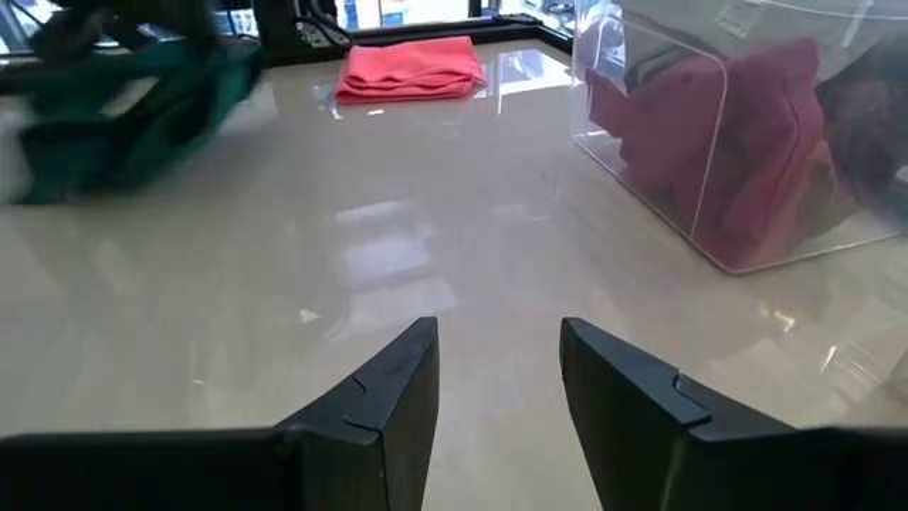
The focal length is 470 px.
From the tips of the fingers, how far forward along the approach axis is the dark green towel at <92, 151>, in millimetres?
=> About 246 mm.
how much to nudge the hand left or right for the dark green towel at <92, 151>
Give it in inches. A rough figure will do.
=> Left 11 in.
